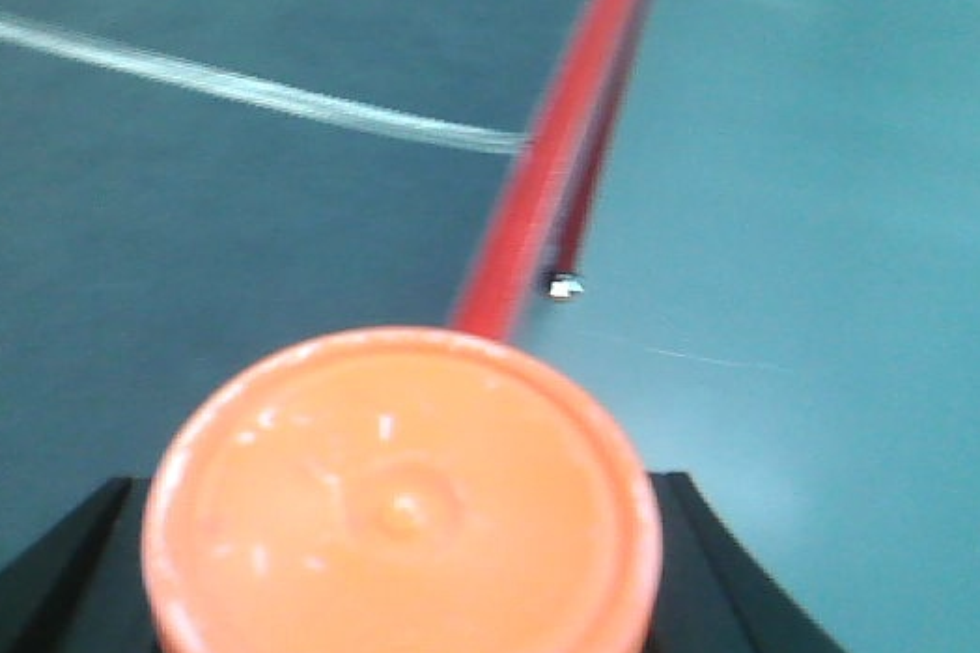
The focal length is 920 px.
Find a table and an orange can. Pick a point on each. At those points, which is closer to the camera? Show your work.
Table: at (90, 239), depth ≈ 60.2 cm
Orange can: at (402, 540), depth ≈ 8.9 cm
Compare the depths: 8.9 < 60.2
Answer: orange can
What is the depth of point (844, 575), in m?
1.323
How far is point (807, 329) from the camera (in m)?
1.639
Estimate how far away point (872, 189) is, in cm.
188.7
